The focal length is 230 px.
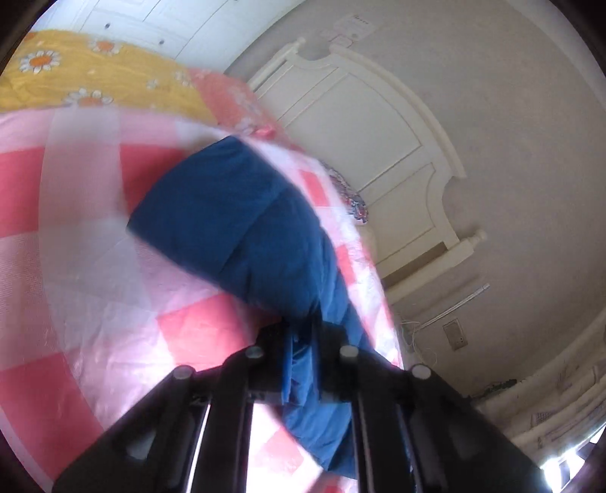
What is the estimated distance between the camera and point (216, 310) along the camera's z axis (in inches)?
5.65

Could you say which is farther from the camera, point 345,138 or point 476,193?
point 345,138

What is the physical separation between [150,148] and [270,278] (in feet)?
0.447

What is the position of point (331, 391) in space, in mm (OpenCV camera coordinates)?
(10, 47, 67)

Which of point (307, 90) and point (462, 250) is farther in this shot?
point (307, 90)

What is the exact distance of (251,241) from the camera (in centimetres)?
14.1

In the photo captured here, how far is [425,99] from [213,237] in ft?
3.994

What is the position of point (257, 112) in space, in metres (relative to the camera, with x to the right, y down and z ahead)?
(-0.231, -0.704, 1.043)

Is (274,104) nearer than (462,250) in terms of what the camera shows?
No

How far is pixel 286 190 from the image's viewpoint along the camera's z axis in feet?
0.586

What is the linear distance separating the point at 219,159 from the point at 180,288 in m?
0.093

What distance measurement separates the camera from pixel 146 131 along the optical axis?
0.464ft

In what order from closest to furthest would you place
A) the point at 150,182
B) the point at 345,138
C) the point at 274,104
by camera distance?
the point at 150,182
the point at 345,138
the point at 274,104

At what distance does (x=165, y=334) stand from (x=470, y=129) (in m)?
1.258

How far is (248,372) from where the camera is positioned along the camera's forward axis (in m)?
0.068

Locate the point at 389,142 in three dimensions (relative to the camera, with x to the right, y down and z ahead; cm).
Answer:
(40.1, -49.4, 94.4)

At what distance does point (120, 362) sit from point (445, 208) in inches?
44.54

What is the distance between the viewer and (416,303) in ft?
3.327

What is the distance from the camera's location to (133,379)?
0.084m

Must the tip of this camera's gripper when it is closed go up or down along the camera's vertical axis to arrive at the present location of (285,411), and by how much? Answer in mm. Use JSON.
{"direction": "down", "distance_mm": 89}

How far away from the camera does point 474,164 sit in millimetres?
806

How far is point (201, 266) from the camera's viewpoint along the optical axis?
12.5cm

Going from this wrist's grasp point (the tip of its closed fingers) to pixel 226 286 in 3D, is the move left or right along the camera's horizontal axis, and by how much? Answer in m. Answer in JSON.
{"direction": "left", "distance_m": 0.044}

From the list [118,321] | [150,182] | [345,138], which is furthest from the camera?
[345,138]

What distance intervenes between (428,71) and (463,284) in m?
1.092

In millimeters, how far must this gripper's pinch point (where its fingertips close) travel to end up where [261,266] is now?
35

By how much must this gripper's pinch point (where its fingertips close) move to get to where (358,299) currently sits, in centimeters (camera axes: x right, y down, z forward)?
(8.6, 4.2, 21.5)
